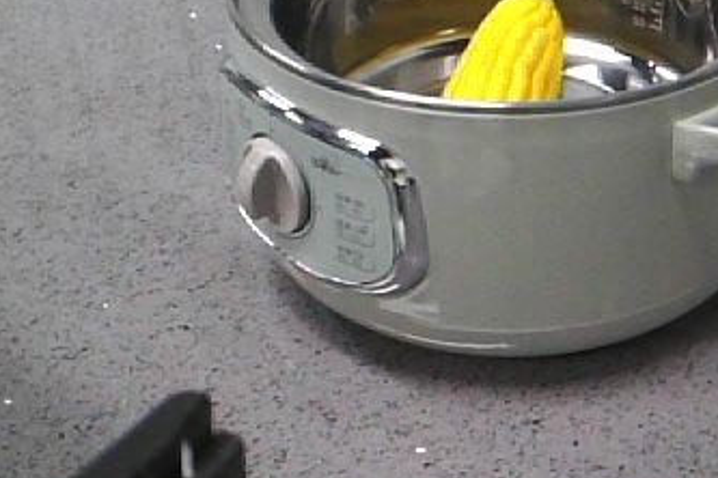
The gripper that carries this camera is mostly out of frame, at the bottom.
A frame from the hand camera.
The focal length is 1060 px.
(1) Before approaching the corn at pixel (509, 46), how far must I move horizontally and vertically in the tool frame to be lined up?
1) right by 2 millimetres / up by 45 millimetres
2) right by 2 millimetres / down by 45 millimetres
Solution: 2
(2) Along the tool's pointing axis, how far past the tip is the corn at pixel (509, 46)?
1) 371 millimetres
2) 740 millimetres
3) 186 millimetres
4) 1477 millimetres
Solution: 1
